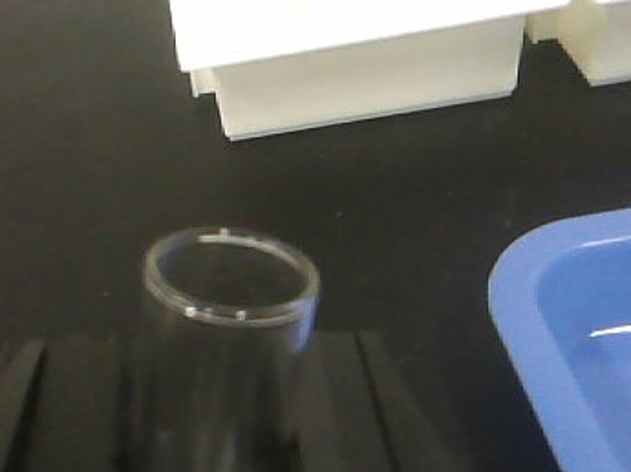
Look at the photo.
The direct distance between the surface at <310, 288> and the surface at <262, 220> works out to 0.253 metres.
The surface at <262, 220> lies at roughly 0.355 metres from the camera.
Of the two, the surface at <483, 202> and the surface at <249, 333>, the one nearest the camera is the surface at <249, 333>.
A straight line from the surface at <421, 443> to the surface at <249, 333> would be 0.021 metres long.
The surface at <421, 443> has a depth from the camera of 0.095 metres.
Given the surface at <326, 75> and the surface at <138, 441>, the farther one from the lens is the surface at <326, 75>.
